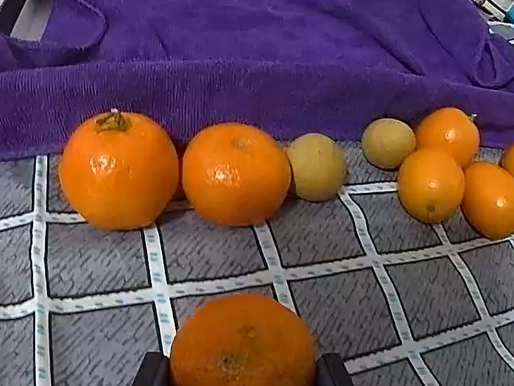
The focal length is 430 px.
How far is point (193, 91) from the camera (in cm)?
16.3
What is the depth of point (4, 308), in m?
0.130
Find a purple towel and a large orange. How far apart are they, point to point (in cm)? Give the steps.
Purple towel: pixel (192, 30), depth ≈ 22.9 cm
Large orange: pixel (243, 358), depth ≈ 9.9 cm
Difference in the image plane ≈ 15.7 cm
Depth difference = 22.9 - 9.9 = 13.0 cm
Total distance = √(difference in the image plane² + depth difference²) = √(15.7² + 13.0²) = 20.4 cm
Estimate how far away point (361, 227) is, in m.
0.176
